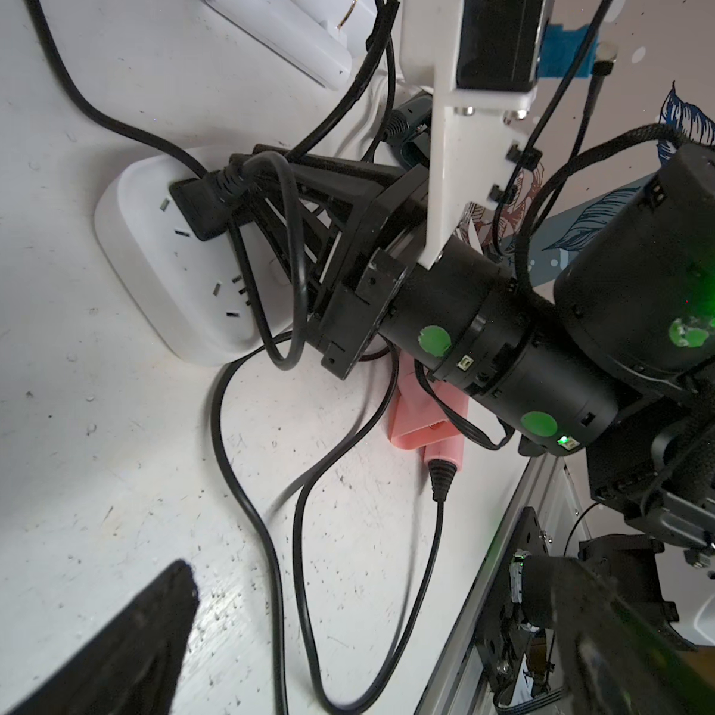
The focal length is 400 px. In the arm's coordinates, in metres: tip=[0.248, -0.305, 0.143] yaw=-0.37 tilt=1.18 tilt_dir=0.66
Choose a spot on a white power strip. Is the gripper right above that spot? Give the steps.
White power strip: pixel (179, 260)
Where the gripper would land: (131, 566)
Error right in the image ≈ -0.021 m (as if seen from straight overhead; perspective puts the point's pixel right of the landing spot)
Error up in the image ≈ 0.118 m
Image right, in the arm's axes = (cos(yaw), sin(yaw)) = (cos(-0.37), sin(-0.37)) = (0.932, -0.362)
Image up, in the arm's axes = (-sin(yaw), cos(yaw)) = (0.362, 0.932)
Move = error right × image right + error up × image up = -0.021 × (0.932, -0.362) + 0.118 × (0.362, 0.932) = (0.023, 0.118) m
Target = tip + move = (0.248, -0.305) + (0.023, 0.118) = (0.271, -0.187) m
Length of the move = √(0.023² + 0.118²) = 0.120 m
Lined up (within 0.02 m)? 0.120 ≥ 0.02, so no
